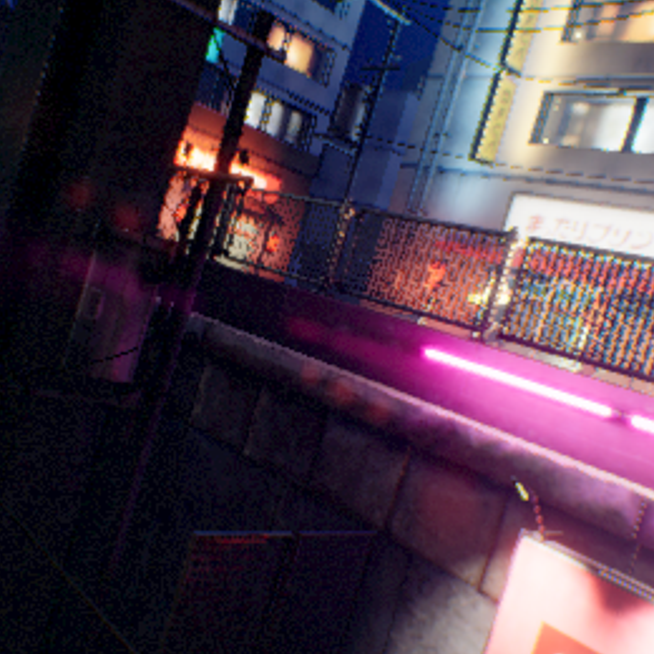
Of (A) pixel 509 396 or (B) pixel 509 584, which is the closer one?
(B) pixel 509 584

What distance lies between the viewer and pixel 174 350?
9.28m

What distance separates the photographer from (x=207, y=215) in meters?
9.18

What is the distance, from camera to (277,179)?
1403 inches

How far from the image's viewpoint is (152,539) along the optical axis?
36.7 feet

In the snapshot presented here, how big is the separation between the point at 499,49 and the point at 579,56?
2.76 m

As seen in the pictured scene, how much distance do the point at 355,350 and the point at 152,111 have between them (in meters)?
4.01

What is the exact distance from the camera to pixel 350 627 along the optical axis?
871 centimetres

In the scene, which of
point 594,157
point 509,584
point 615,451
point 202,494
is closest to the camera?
point 509,584

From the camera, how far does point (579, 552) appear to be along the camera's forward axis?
7.19 meters

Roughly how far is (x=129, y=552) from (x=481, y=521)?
5.84 meters

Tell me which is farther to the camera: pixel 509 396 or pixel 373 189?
pixel 373 189

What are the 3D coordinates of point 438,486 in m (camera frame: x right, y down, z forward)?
(1.08, 1.59, 8.21)

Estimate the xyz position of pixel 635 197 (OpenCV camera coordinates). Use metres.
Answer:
(7.88, -3.40, 21.73)

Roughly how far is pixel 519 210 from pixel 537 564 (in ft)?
61.2

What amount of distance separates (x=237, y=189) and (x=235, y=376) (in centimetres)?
329

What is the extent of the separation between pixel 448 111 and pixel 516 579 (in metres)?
21.0

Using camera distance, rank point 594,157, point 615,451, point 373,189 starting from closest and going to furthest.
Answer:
point 615,451, point 594,157, point 373,189

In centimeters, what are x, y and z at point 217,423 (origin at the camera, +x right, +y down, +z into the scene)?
(-149, 127, 1060)

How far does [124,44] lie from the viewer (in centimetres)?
966

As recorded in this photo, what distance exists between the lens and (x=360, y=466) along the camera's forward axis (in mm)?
8901

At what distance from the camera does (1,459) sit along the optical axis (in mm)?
9899
